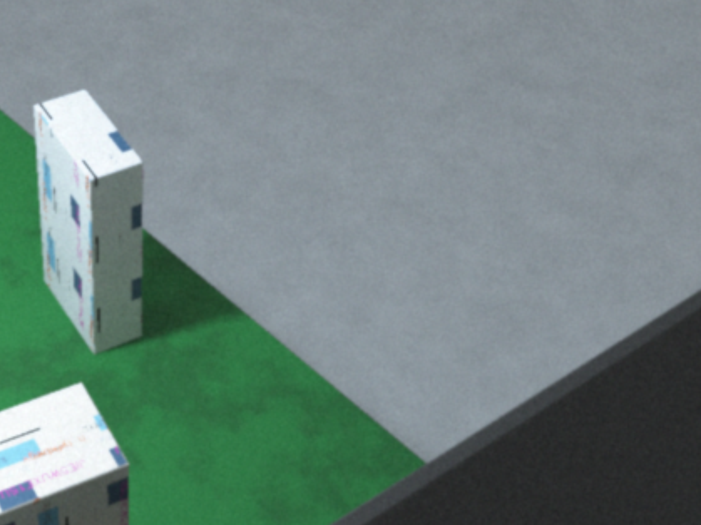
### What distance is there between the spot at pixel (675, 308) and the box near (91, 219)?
The distance of the spot at pixel (675, 308) from the box near (91, 219) is about 0.5 m.

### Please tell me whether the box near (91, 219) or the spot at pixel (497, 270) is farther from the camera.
Between the box near (91, 219) and the spot at pixel (497, 270), the one lying at greater depth is the spot at pixel (497, 270).

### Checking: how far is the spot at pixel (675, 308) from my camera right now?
The spot at pixel (675, 308) sits 0.6 m from the camera.

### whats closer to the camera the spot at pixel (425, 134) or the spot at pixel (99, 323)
Weighing the spot at pixel (425, 134) against the spot at pixel (99, 323) for camera distance, the nearer is the spot at pixel (99, 323).

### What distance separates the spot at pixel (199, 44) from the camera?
The spot at pixel (199, 44) has a depth from the camera of 2.5 m.

